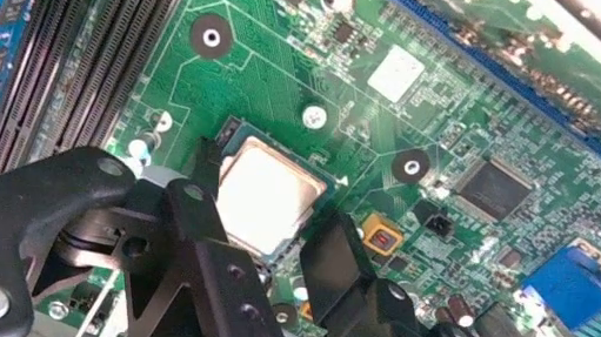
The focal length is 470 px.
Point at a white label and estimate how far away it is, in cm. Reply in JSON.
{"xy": [400, 69], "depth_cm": 13.5}
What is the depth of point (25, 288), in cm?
6.9
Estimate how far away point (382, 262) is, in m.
0.169
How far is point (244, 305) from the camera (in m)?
0.082
